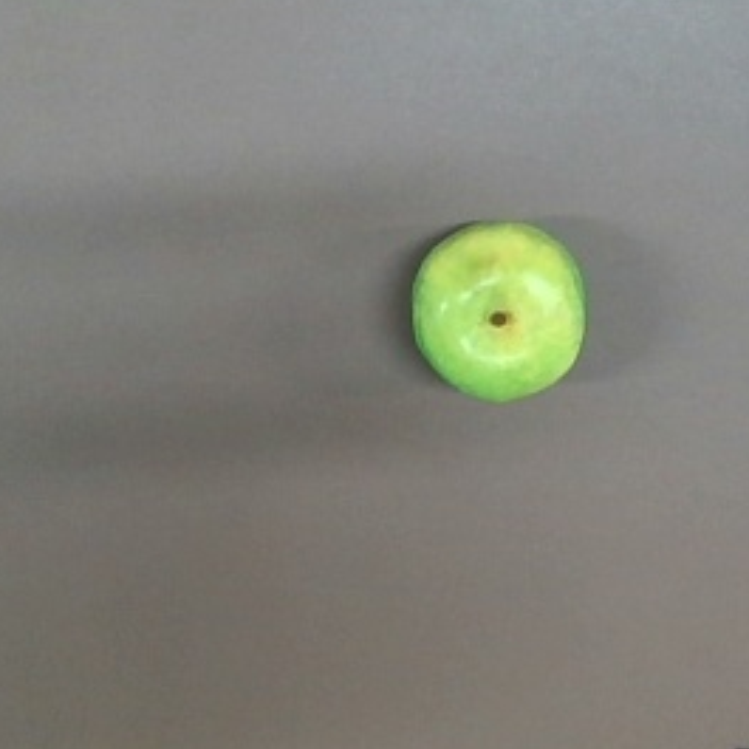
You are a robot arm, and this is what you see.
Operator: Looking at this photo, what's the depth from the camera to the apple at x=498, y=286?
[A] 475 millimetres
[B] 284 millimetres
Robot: [A]
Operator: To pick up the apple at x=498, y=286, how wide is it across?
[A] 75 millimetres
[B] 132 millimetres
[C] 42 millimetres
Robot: [A]
